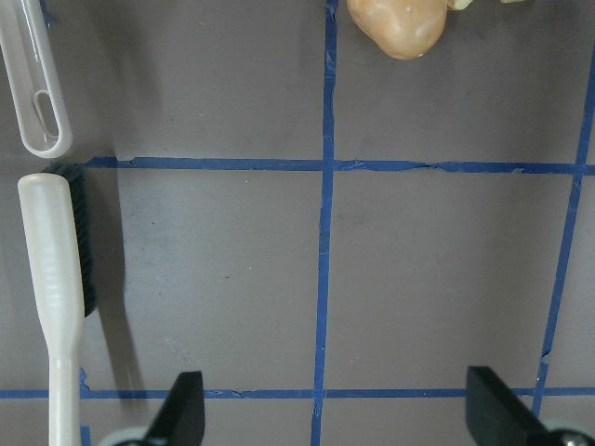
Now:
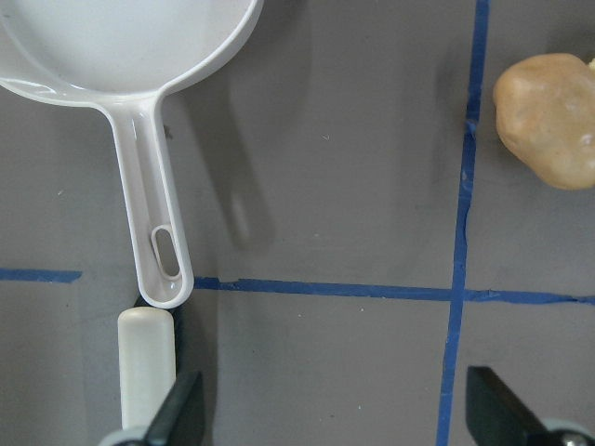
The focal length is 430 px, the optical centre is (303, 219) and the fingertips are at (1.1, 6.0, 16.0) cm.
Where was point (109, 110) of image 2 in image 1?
out of view
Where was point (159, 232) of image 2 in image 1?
[41, 96]
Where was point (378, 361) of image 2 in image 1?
[264, 227]
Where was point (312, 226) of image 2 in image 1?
[197, 106]
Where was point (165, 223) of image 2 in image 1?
[45, 88]
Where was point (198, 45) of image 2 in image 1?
out of view
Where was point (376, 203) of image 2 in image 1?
[252, 84]
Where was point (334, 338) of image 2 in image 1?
[223, 208]
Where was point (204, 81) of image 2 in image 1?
out of view
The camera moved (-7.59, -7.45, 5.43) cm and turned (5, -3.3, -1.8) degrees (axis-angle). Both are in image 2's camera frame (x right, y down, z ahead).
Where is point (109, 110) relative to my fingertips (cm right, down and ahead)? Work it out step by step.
In image 1: out of view, so can't triangulate
Depth by eye ≈ 26.0 cm
Right of the camera = (x − centre x) × depth / focal length = (109 − 303) × 26.0 / 430 = -11.7 cm
Down from the camera = (y − centre y) × depth / focal length = (110 − 219) × 26.0 / 430 = -6.6 cm
Offset = (right, down, depth) − fingertips = (-11.7, -6.6, 26.0) − (1.1, 6.0, 16.0) = (-12.8, -12.6, 10.0) cm
Is that point where the fingertips would close? no
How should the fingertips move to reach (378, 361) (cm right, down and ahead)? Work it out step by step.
In image 1: (264, 227)
Lens distortion: small
Corrected for the turn = (264, 227) rotated by (-5, 3.3, 1.8) degrees = (288, 264)
Disparity in y = 264 − 361 = -97 px
Pixels from centre = 264 − 219 = 45 px
Depth = (focal length × move down − pixels from centre × move ahead) / disparity = (430 × (-7.45) − 45 × 5.43) / (-97) = (-3203.5 − 244.35) / (-97) = -3447.85 / (-97) = 35.5 cm
Right of the camera = (x − centre x) × depth / focal length = (378 − 303) × 35.5 / 430 = 6.2 cm
Down from the camera = (y − centre y) × depth / focal length = (361 − 219) × 35.5 / 430 = 11.7 cm
Offset = (right, down, depth) − fingertips = (6.2, 11.7, 35.5) − (1.1, 6.0, 16.0) = (5.1, 5.7, 19.5) cm
Is that point where the fingertips would close? no
